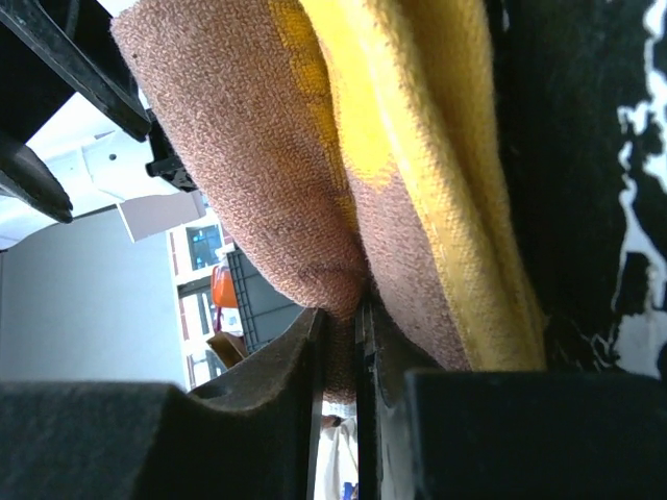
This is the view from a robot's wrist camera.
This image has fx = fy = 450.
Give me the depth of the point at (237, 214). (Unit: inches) Close to 4.6 in.
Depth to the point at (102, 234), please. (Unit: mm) Its depth is about 3488 mm.
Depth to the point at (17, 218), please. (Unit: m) The depth is 0.442 m.
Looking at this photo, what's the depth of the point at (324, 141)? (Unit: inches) 4.4 in from the camera.
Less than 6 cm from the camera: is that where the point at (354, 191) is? nope
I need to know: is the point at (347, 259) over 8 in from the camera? nope
